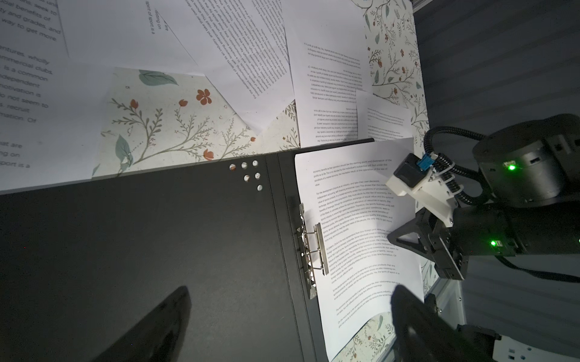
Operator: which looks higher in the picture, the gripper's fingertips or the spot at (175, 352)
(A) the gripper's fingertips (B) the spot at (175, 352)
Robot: A
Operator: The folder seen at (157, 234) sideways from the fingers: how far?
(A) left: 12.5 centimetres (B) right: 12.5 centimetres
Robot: A
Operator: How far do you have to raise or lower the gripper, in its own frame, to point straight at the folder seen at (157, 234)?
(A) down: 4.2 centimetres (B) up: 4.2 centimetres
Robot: A
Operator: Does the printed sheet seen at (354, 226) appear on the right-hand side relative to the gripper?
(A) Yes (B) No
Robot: A
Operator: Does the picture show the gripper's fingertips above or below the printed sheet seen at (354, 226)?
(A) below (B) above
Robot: A
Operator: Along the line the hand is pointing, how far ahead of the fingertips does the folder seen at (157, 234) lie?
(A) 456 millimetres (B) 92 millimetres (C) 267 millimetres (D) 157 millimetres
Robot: B
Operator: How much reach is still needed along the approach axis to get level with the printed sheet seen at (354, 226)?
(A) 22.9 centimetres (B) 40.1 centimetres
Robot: A
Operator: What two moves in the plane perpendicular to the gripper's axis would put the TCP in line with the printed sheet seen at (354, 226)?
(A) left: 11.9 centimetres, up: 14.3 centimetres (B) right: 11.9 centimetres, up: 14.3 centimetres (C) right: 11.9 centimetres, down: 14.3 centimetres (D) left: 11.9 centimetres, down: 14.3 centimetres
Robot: C
